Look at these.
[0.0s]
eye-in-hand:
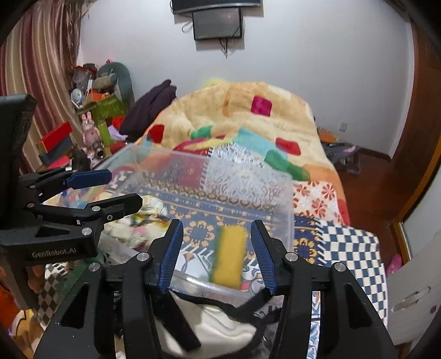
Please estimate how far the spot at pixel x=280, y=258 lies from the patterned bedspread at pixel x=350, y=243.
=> Approximately 8.4 inches.
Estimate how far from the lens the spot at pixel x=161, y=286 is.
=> Approximately 2.5 inches.
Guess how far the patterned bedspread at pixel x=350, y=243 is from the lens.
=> Approximately 7.4 inches.
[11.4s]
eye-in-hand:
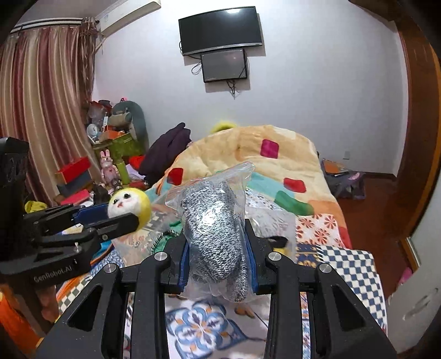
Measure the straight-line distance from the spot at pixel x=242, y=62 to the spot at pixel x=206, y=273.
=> Approximately 60.2 inches.
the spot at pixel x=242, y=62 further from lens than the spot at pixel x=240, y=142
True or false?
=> True.
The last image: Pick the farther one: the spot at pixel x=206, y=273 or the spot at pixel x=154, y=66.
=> The spot at pixel x=154, y=66.
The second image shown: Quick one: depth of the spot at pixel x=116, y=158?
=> Approximately 57.6 inches.
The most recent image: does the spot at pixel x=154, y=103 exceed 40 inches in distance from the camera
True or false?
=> True.
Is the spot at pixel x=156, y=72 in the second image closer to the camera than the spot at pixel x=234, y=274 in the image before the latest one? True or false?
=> False.
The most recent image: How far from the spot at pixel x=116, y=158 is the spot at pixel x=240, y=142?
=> Approximately 50.4 inches.
